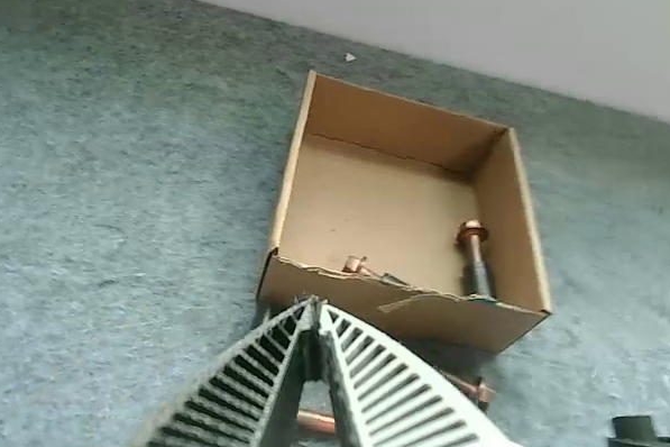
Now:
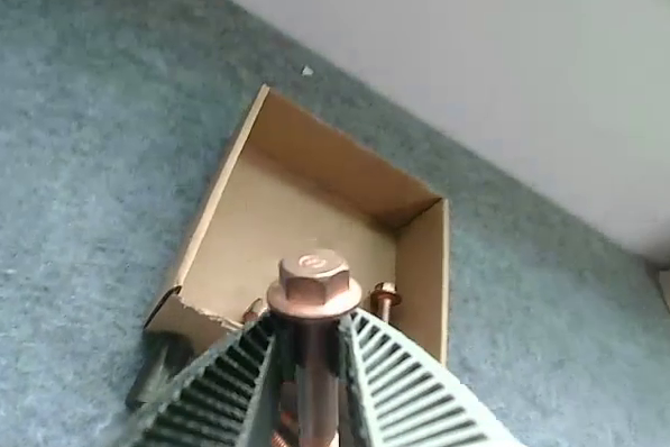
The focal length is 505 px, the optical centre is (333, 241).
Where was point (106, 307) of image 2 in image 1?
[220, 289]
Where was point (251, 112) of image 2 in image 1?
[305, 98]
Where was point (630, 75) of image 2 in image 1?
out of view
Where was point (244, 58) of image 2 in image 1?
[291, 63]
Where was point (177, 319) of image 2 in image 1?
[281, 279]
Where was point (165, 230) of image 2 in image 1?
[257, 219]
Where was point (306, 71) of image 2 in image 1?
[349, 57]
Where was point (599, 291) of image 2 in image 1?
out of view
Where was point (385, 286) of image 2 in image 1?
[469, 224]
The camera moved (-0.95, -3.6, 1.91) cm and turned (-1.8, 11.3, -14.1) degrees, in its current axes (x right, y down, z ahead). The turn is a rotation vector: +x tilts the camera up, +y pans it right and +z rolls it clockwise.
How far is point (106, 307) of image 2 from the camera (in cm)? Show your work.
Match in image 1: (220, 289)
Lens distortion: small
With the camera's turn undone = (220, 289) rotated by (1.8, -11.3, 14.1) degrees = (103, 232)
Disparity in y = 232 - 307 = -75 px
Pixels from centre = 232 - 241 = -9 px
Depth = (focal length * move down - pixels from centre * move ahead) / disparity = (505 * (-3.6) - (-9) * 1.91) / (-75) = (-1818 - (-17.19)) / (-75) = -1800.81 / (-75) = 24.0 cm
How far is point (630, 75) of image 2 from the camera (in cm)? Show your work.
Match in image 1: out of view, so can't triangulate
Estimated depth: about 43.0 cm
